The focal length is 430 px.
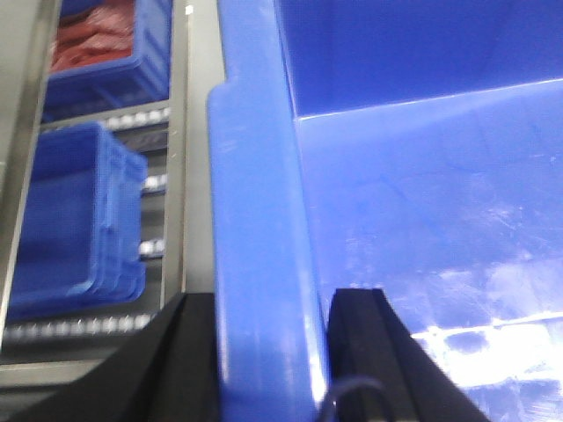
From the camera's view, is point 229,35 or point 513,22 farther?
point 513,22

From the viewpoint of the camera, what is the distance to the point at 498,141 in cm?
29.2

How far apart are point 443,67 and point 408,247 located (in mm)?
116

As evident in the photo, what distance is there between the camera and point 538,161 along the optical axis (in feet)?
0.936

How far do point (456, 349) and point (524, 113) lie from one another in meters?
0.165

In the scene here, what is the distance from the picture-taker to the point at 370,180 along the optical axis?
28.5 centimetres

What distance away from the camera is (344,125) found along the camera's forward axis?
30.7 centimetres

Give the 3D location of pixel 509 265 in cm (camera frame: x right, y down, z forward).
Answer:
(14.2, 4.3, 26.0)

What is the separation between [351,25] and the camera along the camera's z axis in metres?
0.245

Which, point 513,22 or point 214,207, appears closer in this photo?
point 214,207

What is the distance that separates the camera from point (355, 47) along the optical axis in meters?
0.254

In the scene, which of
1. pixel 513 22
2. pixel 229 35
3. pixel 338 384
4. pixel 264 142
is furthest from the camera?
pixel 513 22

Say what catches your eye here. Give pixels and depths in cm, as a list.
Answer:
- large glossy blue plastic bin (259,221): 10.9 cm

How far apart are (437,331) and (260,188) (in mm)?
194

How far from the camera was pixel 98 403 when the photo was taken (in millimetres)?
67

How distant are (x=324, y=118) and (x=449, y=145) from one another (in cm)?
8.7

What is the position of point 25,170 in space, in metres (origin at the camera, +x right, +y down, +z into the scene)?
(-0.328, -0.031, 0.585)

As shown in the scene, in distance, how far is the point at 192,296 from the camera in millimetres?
107
